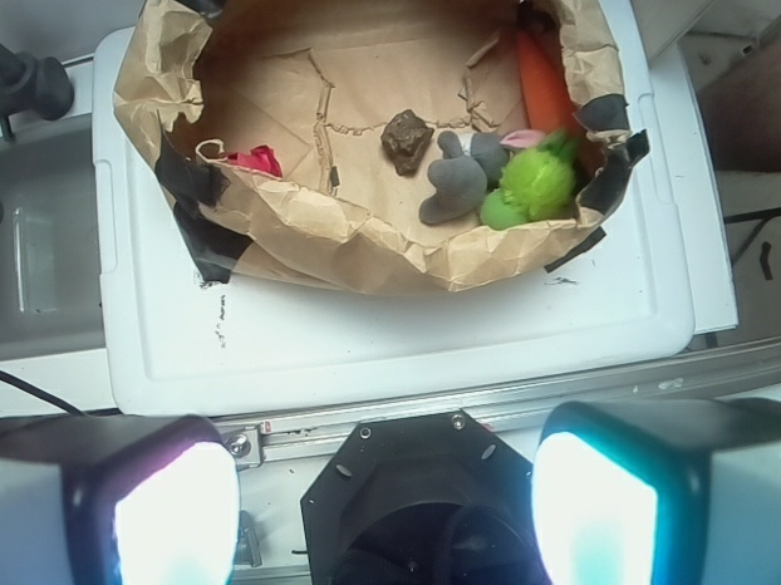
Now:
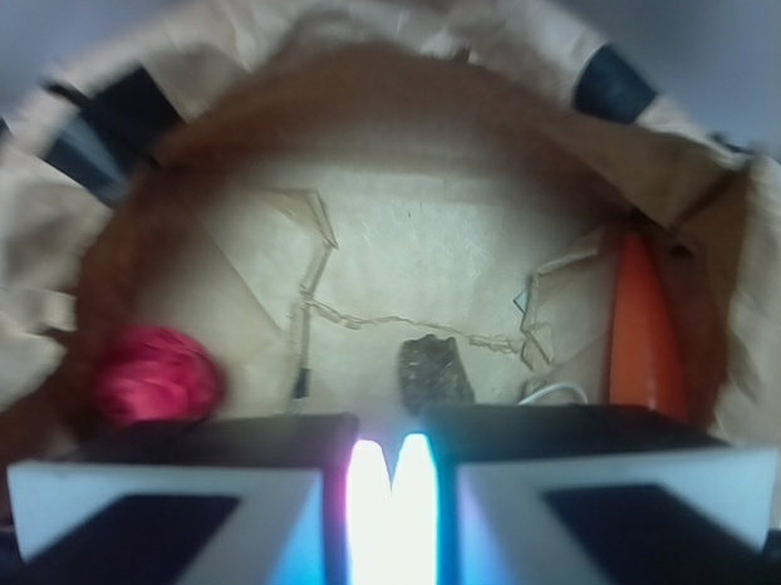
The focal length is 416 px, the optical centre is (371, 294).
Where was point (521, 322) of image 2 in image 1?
[466, 106]
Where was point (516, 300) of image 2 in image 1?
[459, 93]
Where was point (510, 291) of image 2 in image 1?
[454, 89]
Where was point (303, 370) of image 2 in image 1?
[332, 168]
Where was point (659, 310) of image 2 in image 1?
[547, 66]
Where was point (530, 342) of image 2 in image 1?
[474, 115]
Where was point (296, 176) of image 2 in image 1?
[296, 47]
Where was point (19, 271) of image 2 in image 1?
[168, 65]
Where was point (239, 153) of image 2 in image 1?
[253, 40]
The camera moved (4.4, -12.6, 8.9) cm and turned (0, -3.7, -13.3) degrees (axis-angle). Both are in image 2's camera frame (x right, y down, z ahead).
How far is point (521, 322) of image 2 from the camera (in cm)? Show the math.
Same point in image 1: (466, 106)
Lens distortion: small
Without the rotation = (466, 106) rotated by (0, 3.7, 13.3) degrees = (536, 133)
Shift in y = 133 − 322 = -189 px
Pixels from centre = 133 − 294 = -161 px
Depth = (focal length × move down − pixels from centre × move ahead) / shift = (416 × (-12.6) − (-161) × 8.9) / (-189) = (-5241.6 − (-1432.9)) / (-189) = -3808.7 / (-189) = 20.2 cm
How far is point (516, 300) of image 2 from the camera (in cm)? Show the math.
Same point in image 1: (459, 93)
Lens distortion: small
Without the rotation = (459, 93) rotated by (0, 3.7, 13.3) degrees = (532, 118)
Shift in y = 118 − 300 = -182 px
Pixels from centre = 118 − 294 = -176 px
Depth = (focal length × move down − pixels from centre × move ahead) / shift = (416 × (-12.6) − (-176) × 8.9) / (-182) = (-5241.6 − (-1566.4)) / (-182) = -3675.2 / (-182) = 20.2 cm
